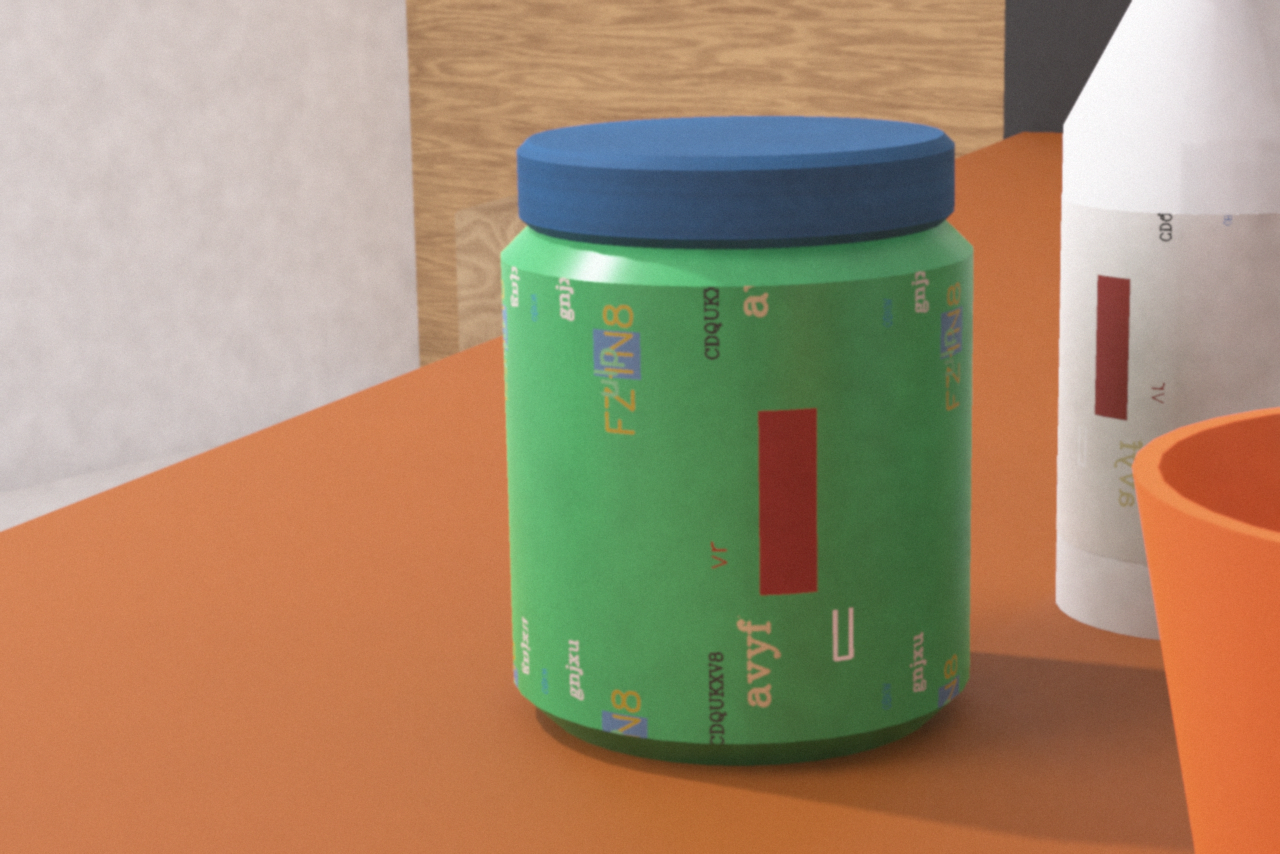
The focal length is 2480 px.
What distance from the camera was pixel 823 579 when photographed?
404mm

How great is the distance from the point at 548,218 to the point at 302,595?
14.3cm

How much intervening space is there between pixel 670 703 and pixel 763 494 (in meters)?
0.04

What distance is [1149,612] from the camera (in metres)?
0.48

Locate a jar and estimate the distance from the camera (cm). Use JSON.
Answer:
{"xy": [739, 435], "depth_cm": 39.7}

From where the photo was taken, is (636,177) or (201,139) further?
(201,139)

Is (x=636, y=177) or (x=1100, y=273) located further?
(x=1100, y=273)

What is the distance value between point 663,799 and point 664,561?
0.04m

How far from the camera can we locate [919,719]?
42.2 cm

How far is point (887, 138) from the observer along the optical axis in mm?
416

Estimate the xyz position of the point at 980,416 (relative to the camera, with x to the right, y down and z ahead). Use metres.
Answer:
(0.094, -0.003, 0.685)

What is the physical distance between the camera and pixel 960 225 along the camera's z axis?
3.516ft

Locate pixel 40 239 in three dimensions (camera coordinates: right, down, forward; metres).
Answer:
(-0.976, -0.305, 4.036)

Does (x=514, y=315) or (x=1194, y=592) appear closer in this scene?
(x=1194, y=592)

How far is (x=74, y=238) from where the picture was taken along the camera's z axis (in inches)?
160.85

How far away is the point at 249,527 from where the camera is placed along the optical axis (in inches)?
22.81

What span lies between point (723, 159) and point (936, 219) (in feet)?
0.14

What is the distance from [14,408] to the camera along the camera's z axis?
4.04 metres
